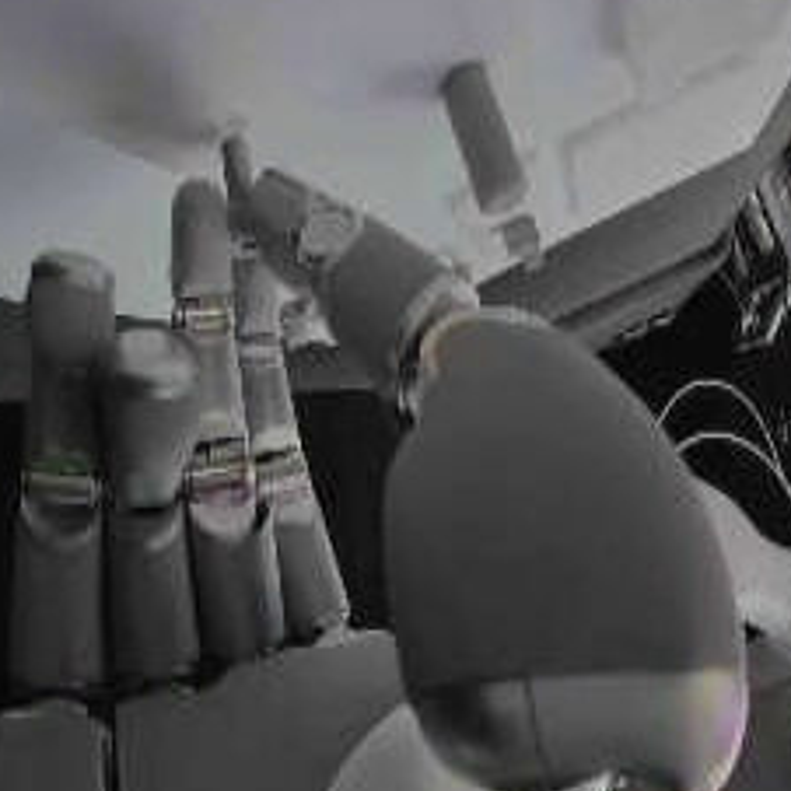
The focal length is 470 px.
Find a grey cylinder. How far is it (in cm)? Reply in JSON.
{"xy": [474, 113], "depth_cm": 12.8}
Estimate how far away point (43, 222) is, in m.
0.140
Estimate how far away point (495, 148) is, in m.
0.125
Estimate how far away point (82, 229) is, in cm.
15.2
